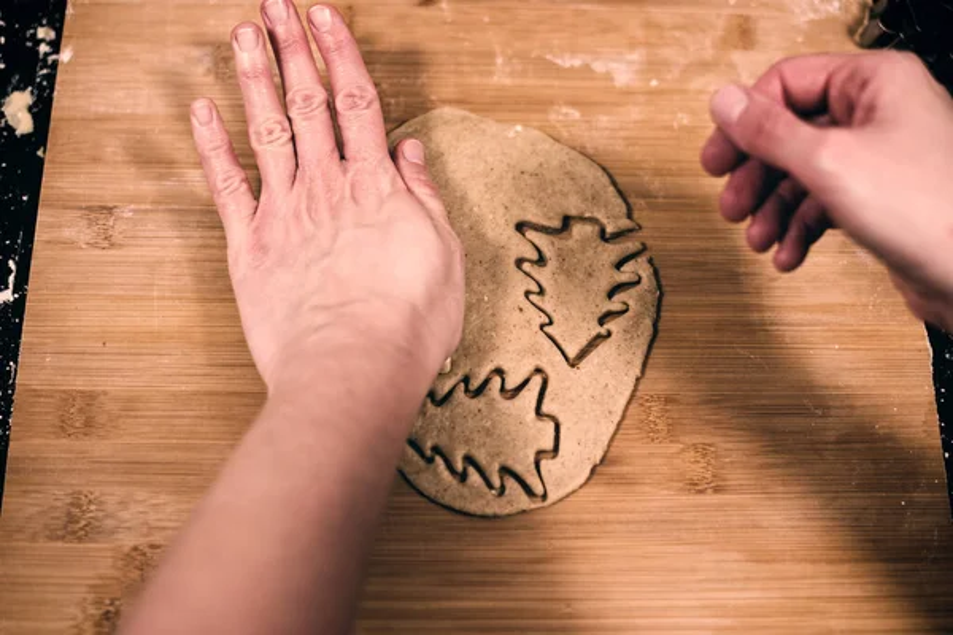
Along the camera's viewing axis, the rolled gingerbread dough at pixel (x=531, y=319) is 500 mm out.
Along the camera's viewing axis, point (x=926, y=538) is 498 mm out.
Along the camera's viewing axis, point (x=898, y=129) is 404 mm out.
